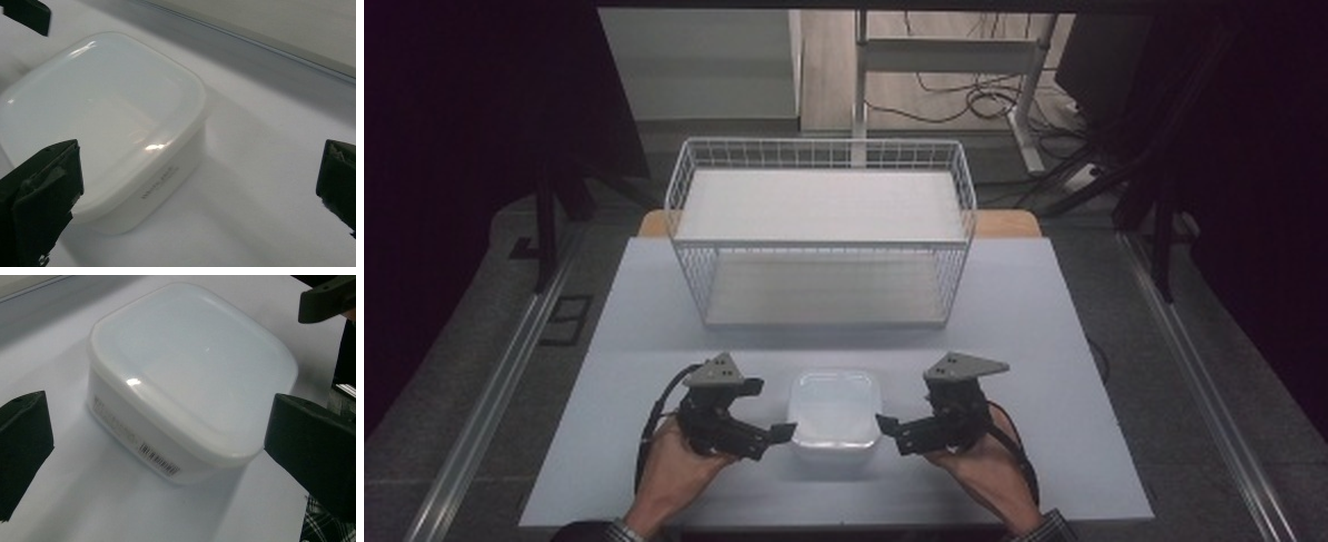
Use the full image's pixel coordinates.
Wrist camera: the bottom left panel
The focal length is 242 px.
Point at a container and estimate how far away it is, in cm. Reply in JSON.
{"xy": [190, 381], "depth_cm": 13.2}
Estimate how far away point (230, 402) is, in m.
0.132
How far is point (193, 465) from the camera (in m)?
0.132
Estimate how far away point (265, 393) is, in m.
0.143
